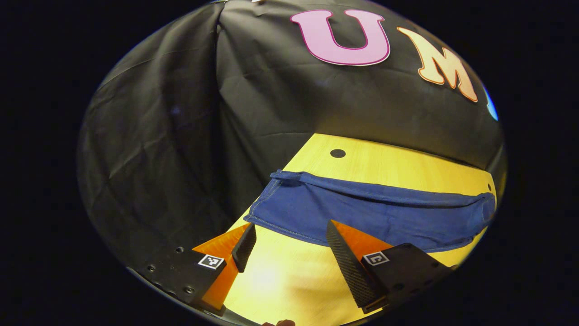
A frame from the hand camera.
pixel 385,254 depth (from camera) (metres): 0.062
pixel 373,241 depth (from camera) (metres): 0.090
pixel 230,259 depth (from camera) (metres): 0.075
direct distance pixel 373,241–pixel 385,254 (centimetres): 2.9
